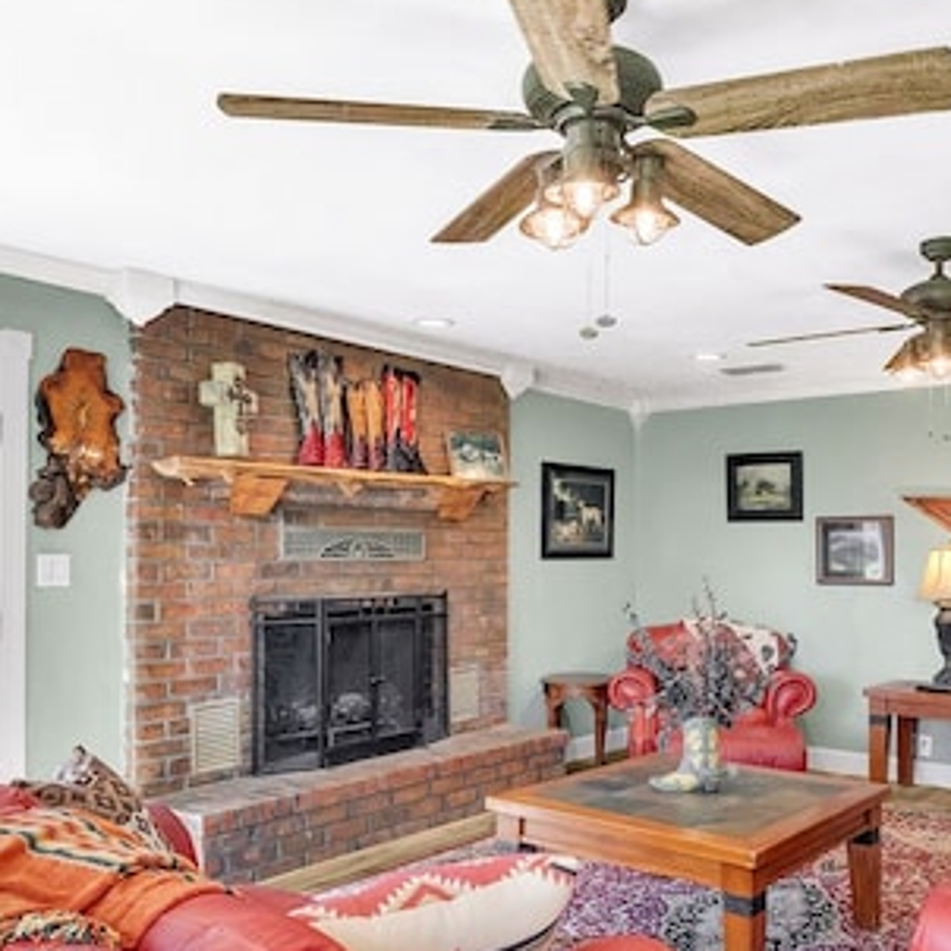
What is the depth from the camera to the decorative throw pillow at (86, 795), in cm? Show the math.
Edge pixels: (15, 784), (167, 842)
Physical size across the view: about 30.2 cm
Size in pixels = sqrt((167 - 15)^2 + (842 - 784)^2) = 163 px
Focal length: about 1030 px
Distance = focal length * physical size / size in pixels = 1030 * 30.2 / 163 = 190.8 cm
